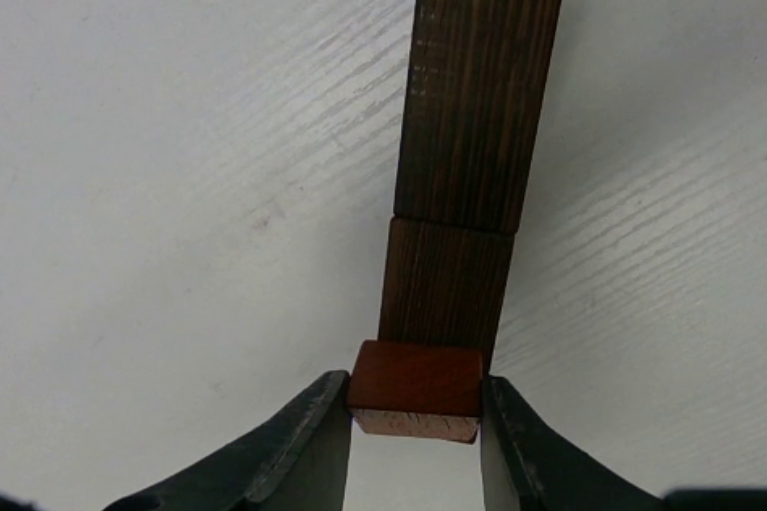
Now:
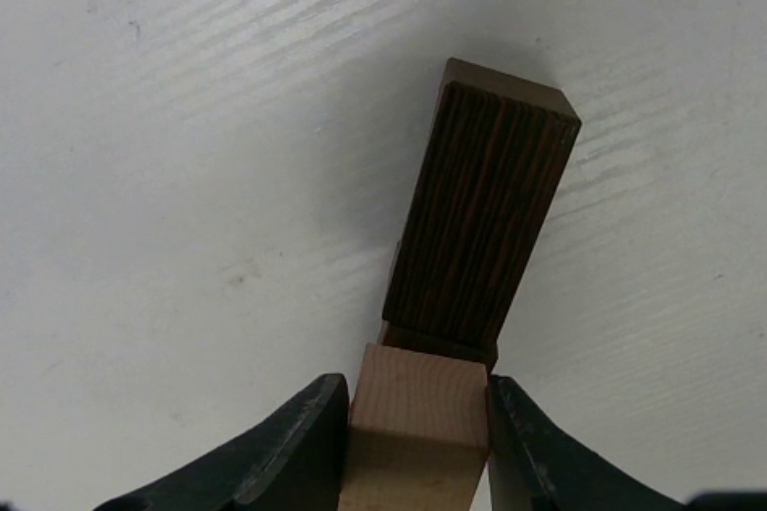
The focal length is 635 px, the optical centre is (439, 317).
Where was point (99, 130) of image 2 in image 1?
[125, 79]
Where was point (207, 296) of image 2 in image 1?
[235, 244]
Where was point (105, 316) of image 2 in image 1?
[143, 278]
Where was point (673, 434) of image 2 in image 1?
[754, 362]
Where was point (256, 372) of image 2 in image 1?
[289, 327]
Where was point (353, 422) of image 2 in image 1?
moved
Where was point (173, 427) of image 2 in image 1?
[215, 400]
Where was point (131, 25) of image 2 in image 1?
out of view
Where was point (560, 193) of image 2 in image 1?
[576, 79]
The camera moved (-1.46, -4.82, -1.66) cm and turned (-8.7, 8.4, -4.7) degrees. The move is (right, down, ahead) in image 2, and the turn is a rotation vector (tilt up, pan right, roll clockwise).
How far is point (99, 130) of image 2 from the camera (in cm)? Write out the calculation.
Same point in image 1: (125, 79)
Lens distortion: small
With the camera's turn undone = (125, 79) rotated by (8.7, -8.4, 4.7) degrees = (-4, -102)
Parallax in y = -102 - 130 = -232 px
Pixels from centre = -102 - 317 = -419 px
Depth = (focal length × move down - pixels from centre × move ahead) / parallax = (635 × (-4.82) - (-419) × (-1.66)) / (-232) = (-3060.7 - 695.54) / (-232) = -3756.24 / (-232) = 16.2 cm
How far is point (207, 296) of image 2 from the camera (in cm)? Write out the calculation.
Same point in image 1: (235, 244)
Lens distortion: small
With the camera's turn undone = (235, 244) rotated by (8.7, -8.4, 4.7) degrees = (129, 114)
Parallax in y = 114 - 296 = -182 px
Pixels from centre = 114 - 317 = -203 px
Depth = (focal length × move down - pixels from centre × move ahead) / parallax = (635 × (-4.82) - (-203) × (-1.66)) / (-182) = (-3060.7 - 336.98) / (-182) = -3397.68 / (-182) = 18.7 cm
